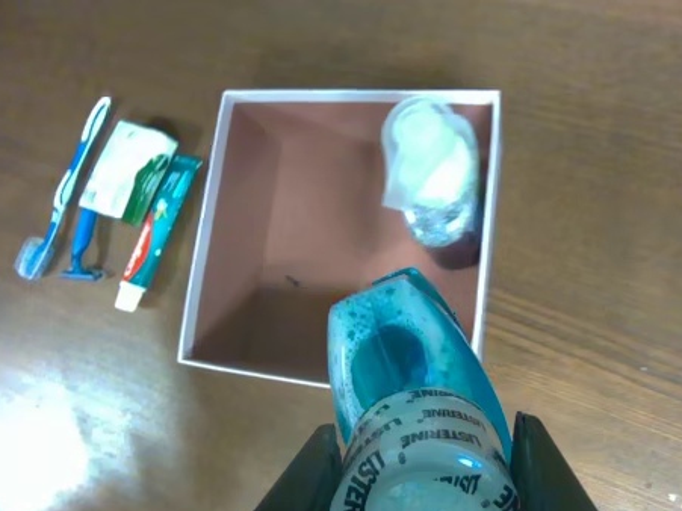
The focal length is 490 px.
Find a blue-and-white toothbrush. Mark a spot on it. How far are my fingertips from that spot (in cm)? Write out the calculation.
Where the fingertips would meet: pixel (399, 451), depth: about 9.5 cm
Blue-and-white toothbrush: pixel (37, 250), depth: about 46.0 cm
Ahead = object depth - fingertip depth = 46.0 - 9.5 = 36.5 cm
Right of the fingertips: about -34.4 cm
Down from the fingertips: about -5.4 cm
Total distance = sqrt(ahead^2 + right^2 + down^2) = sqrt(36.5^2 + (-34.4)^2 + (-5.4)^2) = 50.4 cm
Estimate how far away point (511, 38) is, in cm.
40.3
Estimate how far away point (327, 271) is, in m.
0.406
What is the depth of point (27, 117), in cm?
50.3
